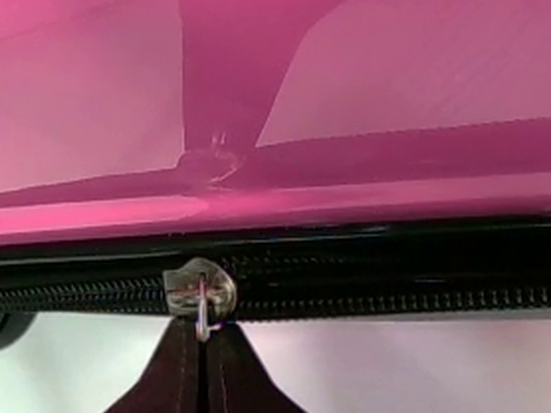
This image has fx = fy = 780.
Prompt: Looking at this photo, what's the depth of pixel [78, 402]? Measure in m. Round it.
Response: 0.28

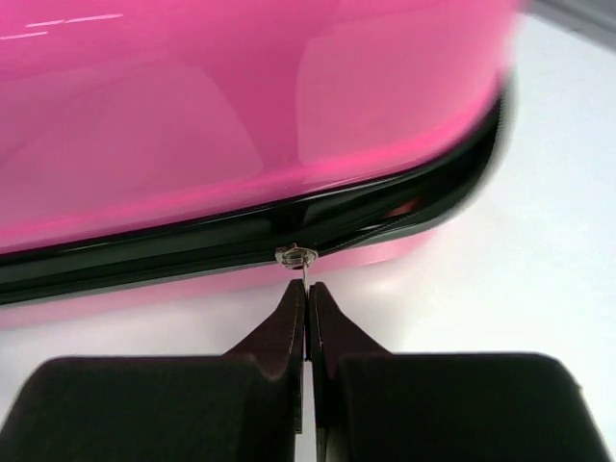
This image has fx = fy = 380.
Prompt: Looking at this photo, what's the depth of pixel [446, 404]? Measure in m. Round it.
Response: 0.03

